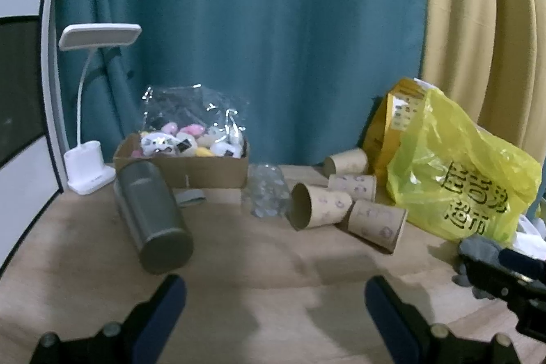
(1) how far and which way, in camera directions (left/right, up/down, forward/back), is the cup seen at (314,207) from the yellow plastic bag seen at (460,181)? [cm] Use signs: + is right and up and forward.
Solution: [-29.6, -5.2, -3.2]
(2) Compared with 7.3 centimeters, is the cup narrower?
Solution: yes
